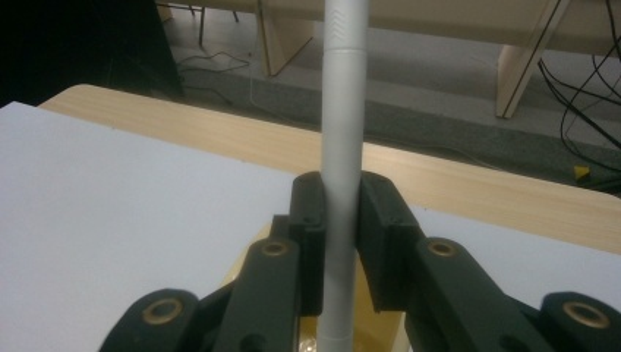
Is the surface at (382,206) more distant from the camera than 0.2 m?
nope
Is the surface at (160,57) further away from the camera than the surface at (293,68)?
nope
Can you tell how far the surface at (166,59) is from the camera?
1.27 m
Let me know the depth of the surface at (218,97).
1.60 m
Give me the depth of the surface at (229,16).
2.28 m
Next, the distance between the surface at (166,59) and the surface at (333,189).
1.39 m
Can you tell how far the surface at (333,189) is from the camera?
0.09 m
